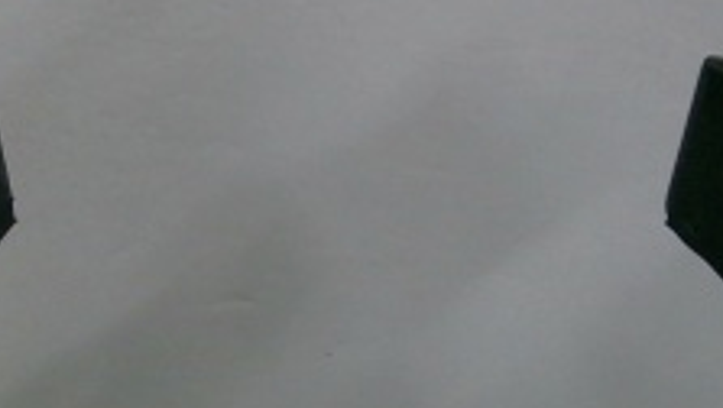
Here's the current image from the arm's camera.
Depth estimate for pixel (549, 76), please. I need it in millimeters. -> Close to 174 millimeters.
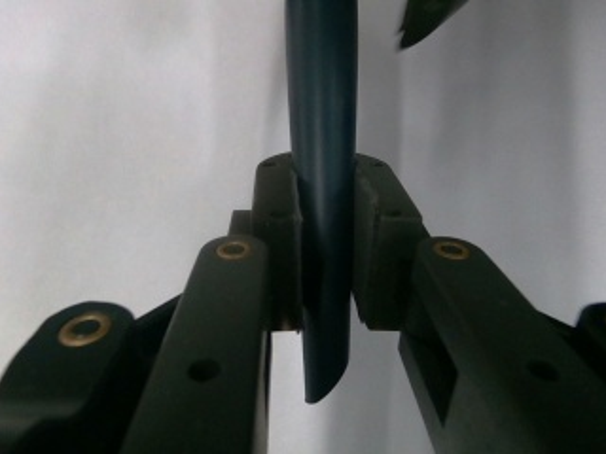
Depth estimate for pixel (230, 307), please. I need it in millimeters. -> Close to 65 millimeters.
